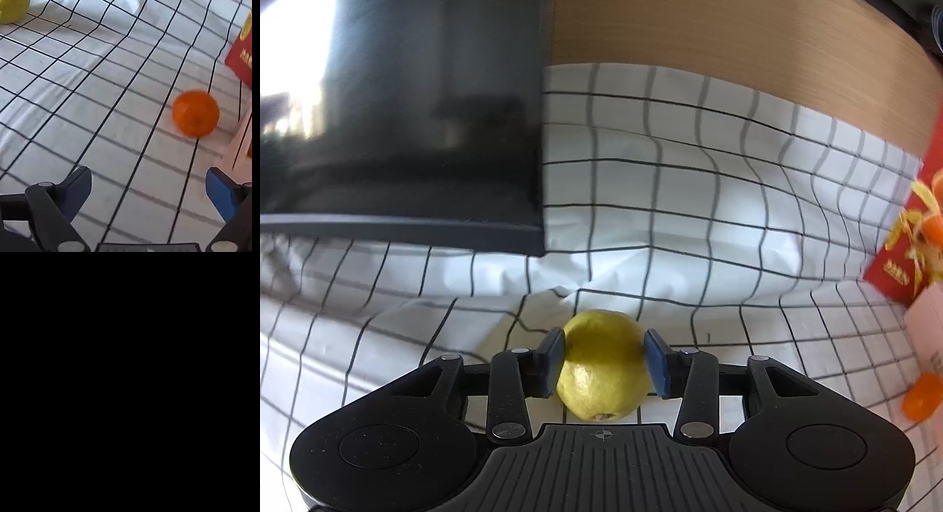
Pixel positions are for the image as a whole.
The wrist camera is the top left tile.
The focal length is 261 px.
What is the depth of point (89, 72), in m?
0.307
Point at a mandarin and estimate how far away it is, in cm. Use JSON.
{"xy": [195, 113], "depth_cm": 25.1}
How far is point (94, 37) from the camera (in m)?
0.368
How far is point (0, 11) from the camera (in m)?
0.308
